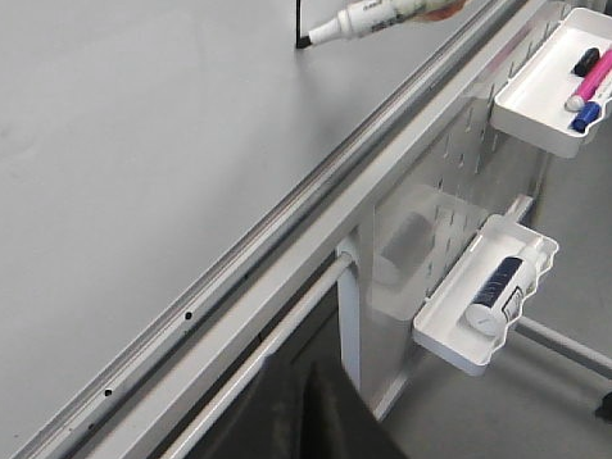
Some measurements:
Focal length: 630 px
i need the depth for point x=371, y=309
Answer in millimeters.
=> 500 millimeters.
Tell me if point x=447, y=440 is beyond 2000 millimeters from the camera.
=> No.
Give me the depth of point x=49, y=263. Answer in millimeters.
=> 205 millimeters.
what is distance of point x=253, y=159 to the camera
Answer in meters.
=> 0.274 meters.
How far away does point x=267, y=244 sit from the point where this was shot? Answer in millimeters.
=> 312 millimeters.
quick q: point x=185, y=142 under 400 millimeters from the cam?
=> Yes.
